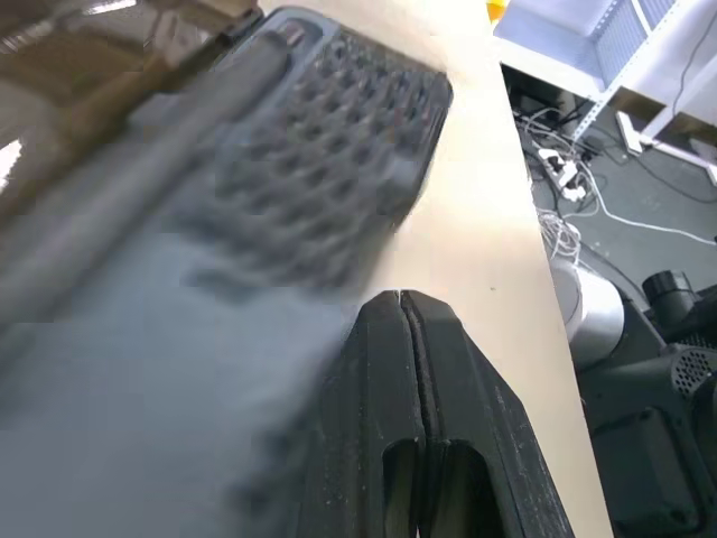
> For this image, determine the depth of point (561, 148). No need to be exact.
1277 mm
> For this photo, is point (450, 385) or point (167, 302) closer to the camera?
point (450, 385)
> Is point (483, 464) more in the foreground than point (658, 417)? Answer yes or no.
yes
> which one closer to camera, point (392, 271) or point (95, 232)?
point (95, 232)
